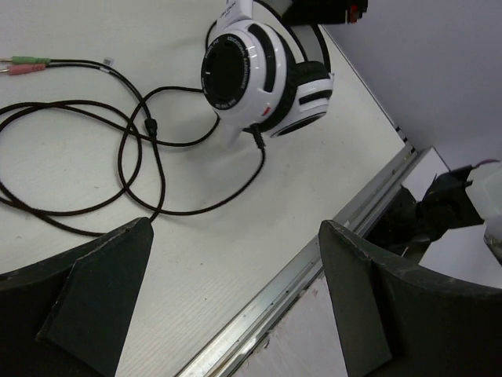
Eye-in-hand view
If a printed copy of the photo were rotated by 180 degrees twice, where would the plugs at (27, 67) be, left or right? Left
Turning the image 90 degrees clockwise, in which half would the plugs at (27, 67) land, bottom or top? Top
